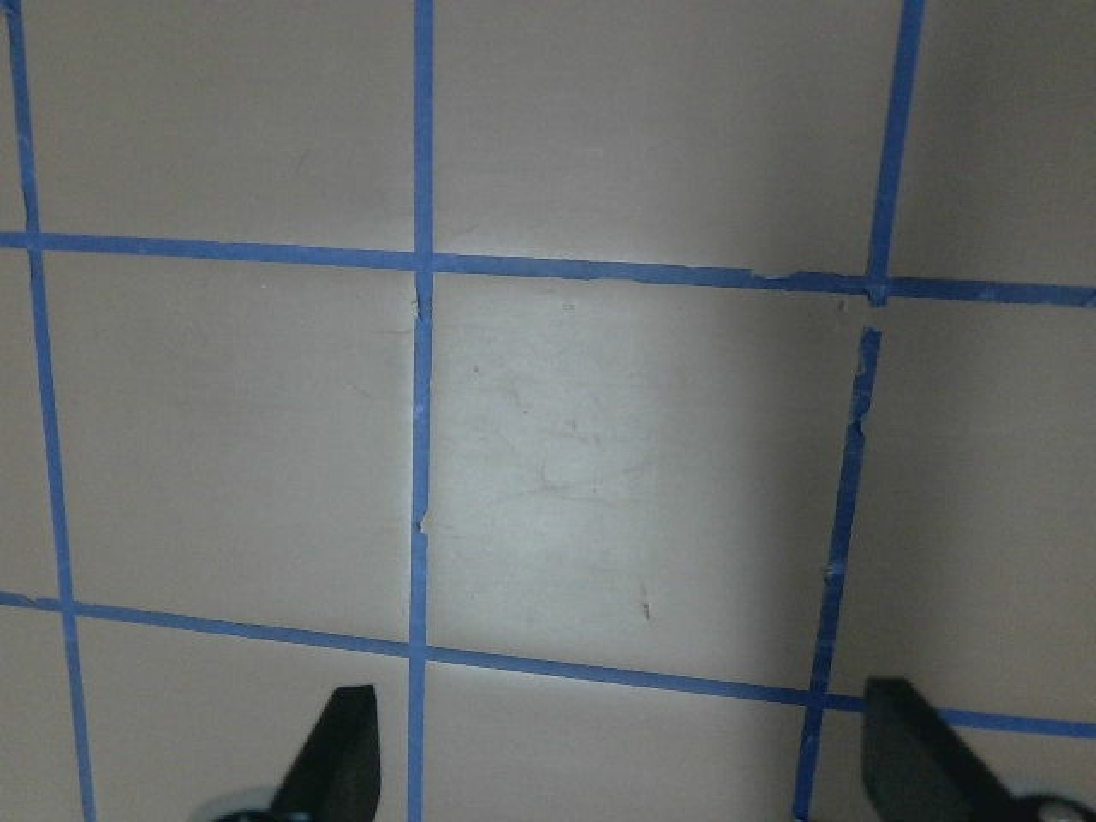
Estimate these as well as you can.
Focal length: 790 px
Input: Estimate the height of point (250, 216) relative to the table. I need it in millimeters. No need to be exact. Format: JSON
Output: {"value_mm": 0}
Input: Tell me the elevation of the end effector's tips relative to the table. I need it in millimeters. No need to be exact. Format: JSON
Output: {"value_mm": 288}
